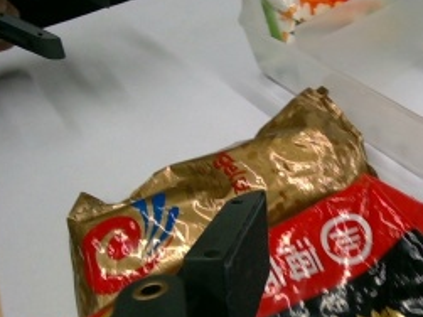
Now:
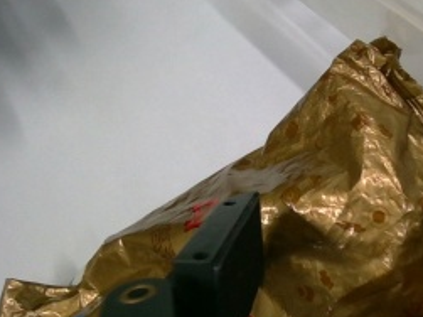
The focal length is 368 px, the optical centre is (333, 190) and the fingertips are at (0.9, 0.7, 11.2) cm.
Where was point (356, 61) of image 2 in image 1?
[308, 93]
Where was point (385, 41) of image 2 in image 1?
[322, 87]
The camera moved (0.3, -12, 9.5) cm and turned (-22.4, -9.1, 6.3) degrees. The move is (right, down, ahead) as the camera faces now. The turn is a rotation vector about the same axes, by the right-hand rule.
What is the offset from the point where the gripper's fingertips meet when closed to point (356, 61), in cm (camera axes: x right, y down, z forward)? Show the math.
Match in image 1: (308, 93)
Lens distortion: small
Without the rotation = (308, 93) rotated by (22.4, 9.1, -6.3) degrees = (346, -88)
Shift in y = -88 - 61 = -149 px
Pixels from centre = -88 - 190 = -278 px
Depth = (focal length * move down - pixels from centre * move ahead) / shift = (368 * (-12) - (-278) * 9.5) / (-149) = (-4416 - (-2641)) / (-149) = -1775 / (-149) = 11.9 cm
Right of the camera = (x - centre x) * depth / focal length = (356 - 333) * 11.9 / 368 = 0.7 cm
Down from the camera = (y - centre y) * depth / focal length = (61 - 190) * 11.9 / 368 = -4.2 cm
From the fingertips = (right, down, depth) - fingertips = (0.7, -4.2, 11.9) - (0.9, 0.7, 11.2) = (-0.2, -4.9, 0.7) cm
If I closed now, would that point be between the fingertips? no
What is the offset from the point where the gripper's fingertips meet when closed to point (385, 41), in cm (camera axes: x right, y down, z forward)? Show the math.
Match in image 1: (322, 87)
Lens distortion: small
Without the rotation = (322, 87) rotated by (22.4, 9.1, -6.3) degrees = (362, -100)
Shift in y = -100 - 41 = -141 px
Pixels from centre = -100 - 190 = -290 px
Depth = (focal length * move down - pixels from centre * move ahead) / shift = (368 * (-12) - (-290) * 9.5) / (-141) = (-4416 - (-2755)) / (-141) = -1661 / (-141) = 11.8 cm
Right of the camera = (x - centre x) * depth / focal length = (385 - 333) * 11.8 / 368 = 1.7 cm
Down from the camera = (y - centre y) * depth / focal length = (41 - 190) * 11.8 / 368 = -4.8 cm
From the fingertips = (right, down, depth) - fingertips = (1.7, -4.8, 11.8) - (0.9, 0.7, 11.2) = (0.8, -5.5, 0.6) cm
If I closed now, would that point be between the fingertips? no
